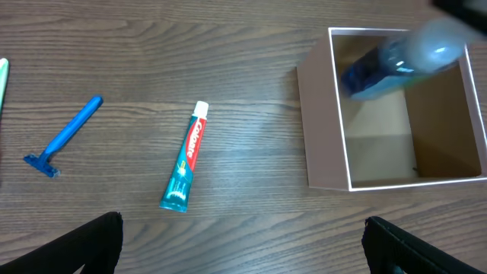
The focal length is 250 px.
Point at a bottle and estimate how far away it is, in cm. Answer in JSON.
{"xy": [415, 54], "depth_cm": 22.6}
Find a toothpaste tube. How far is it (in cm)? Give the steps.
Position in the image: (176, 195)
Edges: (172, 209), (196, 103)
Apparent span = √((196 - 172)² + (209 - 103)²) = 109 px
Actual span ≈ 14.1 cm
Depth = focal length · actual span / apparent span = 250 · 14.1 / 109 = 32.3 cm
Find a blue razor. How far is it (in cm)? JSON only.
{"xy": [39, 162], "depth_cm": 29.4}
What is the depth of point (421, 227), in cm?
37.0
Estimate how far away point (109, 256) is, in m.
0.086
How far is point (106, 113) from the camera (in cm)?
32.8
